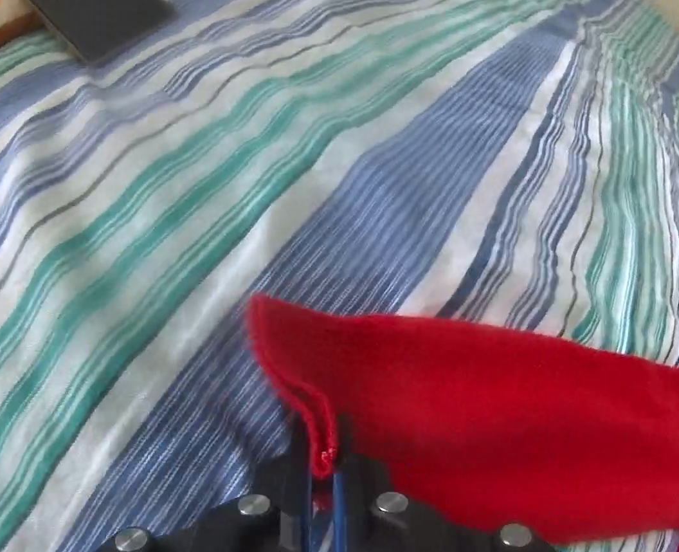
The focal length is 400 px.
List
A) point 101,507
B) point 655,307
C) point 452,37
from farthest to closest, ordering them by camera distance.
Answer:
point 452,37 → point 655,307 → point 101,507

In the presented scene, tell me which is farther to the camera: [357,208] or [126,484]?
[357,208]

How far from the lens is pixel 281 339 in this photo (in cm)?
12.9

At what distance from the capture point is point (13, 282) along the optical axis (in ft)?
0.360

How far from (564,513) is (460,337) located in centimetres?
9.3

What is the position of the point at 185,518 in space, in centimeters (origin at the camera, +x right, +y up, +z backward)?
(-4.6, -7.3, -9.8)

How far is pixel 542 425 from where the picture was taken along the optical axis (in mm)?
140

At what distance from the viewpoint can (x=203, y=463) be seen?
0.353 feet

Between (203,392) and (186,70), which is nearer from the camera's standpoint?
(203,392)

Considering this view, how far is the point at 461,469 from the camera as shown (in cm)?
12.7

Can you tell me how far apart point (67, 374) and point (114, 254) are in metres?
0.046

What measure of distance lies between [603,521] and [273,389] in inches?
6.53

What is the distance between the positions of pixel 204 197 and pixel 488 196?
144mm

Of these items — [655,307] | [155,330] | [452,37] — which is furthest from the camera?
[452,37]

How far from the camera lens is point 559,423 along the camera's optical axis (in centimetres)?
14.2

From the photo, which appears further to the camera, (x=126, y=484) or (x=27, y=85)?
(x=27, y=85)

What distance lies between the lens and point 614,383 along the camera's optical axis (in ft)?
0.526

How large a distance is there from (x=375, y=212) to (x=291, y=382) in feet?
0.273

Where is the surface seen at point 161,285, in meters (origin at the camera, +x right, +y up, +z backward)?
(-0.062, -0.002, -0.129)

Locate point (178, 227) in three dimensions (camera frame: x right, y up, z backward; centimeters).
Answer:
(-6.0, 1.9, -14.0)

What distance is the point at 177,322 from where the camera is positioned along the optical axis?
0.125 m

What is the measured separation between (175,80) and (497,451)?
0.225m

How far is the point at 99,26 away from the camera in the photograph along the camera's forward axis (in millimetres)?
184
